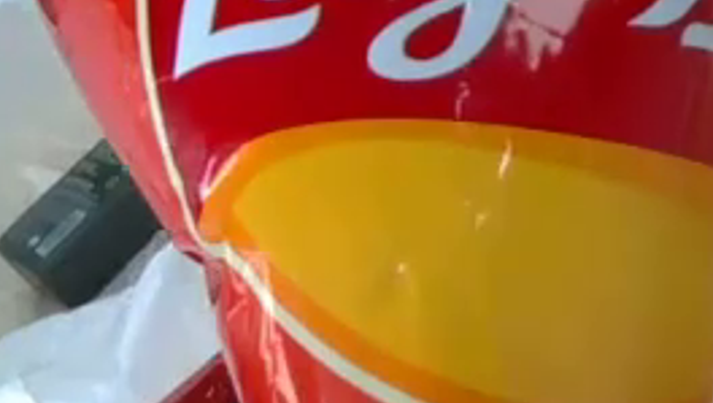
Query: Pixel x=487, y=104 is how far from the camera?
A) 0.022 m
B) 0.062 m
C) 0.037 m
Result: B)
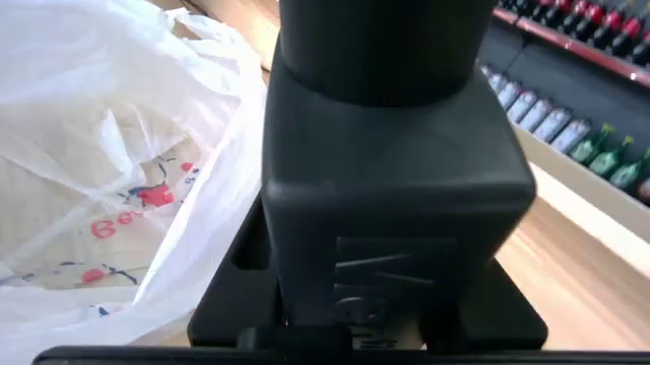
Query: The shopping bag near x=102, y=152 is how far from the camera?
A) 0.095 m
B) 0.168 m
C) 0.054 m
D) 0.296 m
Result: D)
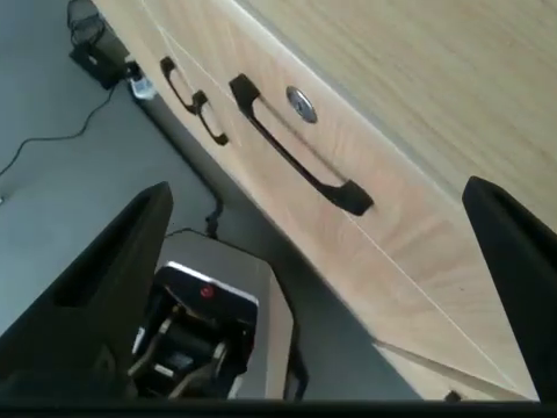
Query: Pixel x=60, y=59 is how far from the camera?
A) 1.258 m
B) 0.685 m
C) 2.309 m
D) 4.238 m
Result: A)
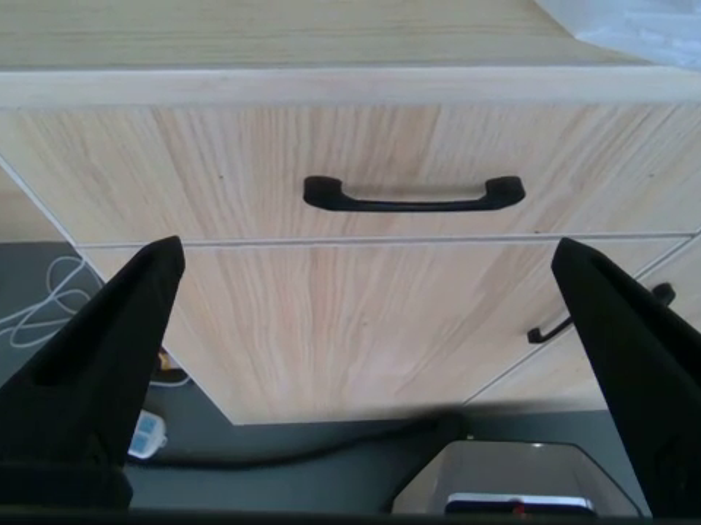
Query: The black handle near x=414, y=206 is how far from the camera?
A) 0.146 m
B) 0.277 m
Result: B)
